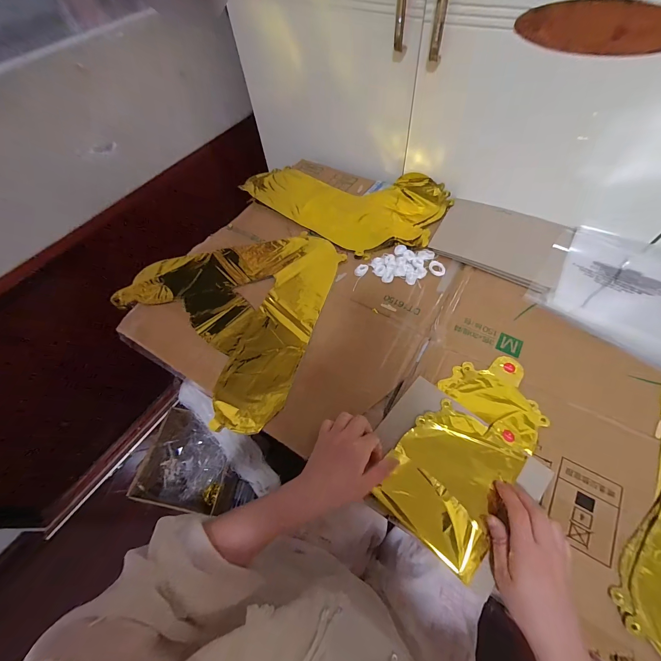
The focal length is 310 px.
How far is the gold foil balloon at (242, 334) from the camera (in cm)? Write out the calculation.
Edge pixels: (111, 301), (345, 257)
Actual size ≈ 41.2 cm
Apparent size = √((345 − 111)² + (301 − 257)²) = 238 px
Depth = focal length × actual size / apparent size = 310 × 41.2 / 238 = 53.7 cm
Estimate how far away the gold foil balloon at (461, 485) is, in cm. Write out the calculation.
Edge pixels: (521, 366), (393, 523)
Actual size ≈ 26.1 cm
Apparent size = √((521 − 393)² + (523 − 366)²) = 203 px
Depth = focal length × actual size / apparent size = 310 × 26.1 / 203 = 39.9 cm
